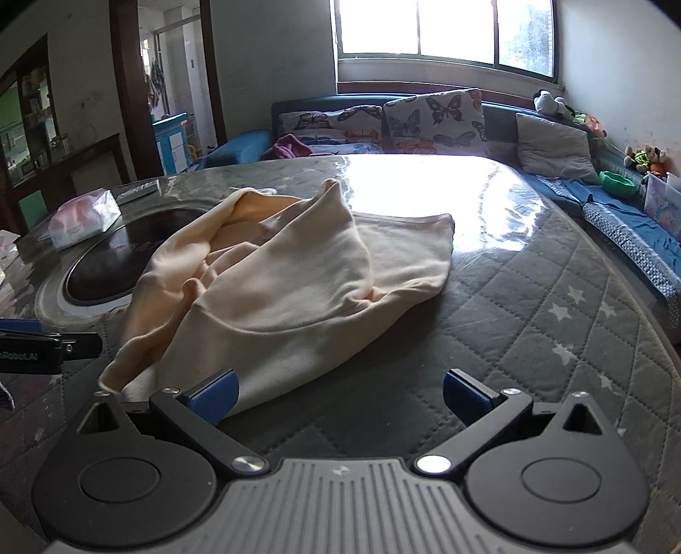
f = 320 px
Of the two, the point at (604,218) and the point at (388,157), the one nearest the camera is the point at (388,157).
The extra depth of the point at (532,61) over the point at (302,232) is 1625 mm.
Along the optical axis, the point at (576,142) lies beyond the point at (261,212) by 1126 mm.
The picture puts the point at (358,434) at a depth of 168 mm.
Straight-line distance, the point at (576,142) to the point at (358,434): 2300 mm.
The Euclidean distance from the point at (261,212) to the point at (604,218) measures 1547 mm.
